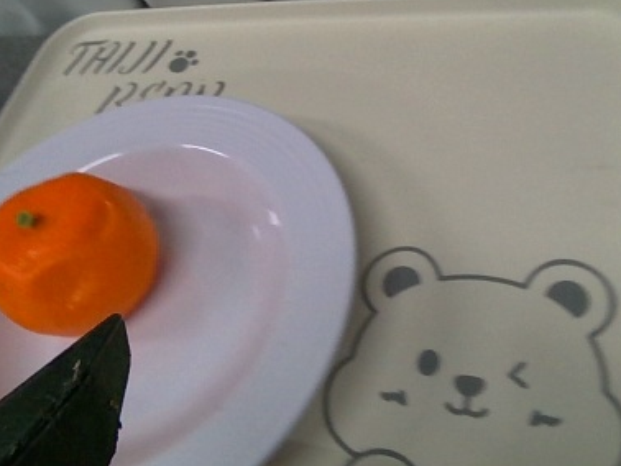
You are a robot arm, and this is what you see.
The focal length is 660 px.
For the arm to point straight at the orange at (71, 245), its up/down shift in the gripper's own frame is 9 centimeters down.
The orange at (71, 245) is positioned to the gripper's left.
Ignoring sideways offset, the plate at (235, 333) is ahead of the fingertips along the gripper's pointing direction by 15 centimeters.
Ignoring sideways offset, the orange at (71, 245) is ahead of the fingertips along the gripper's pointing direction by 15 centimeters.
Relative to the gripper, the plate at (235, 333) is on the left.
